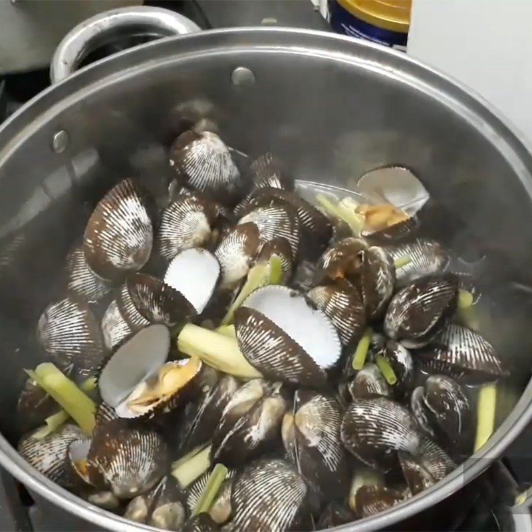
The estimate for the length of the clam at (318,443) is 5 cm.
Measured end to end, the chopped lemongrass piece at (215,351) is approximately 5 cm.
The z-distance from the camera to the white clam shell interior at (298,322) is 52 cm.
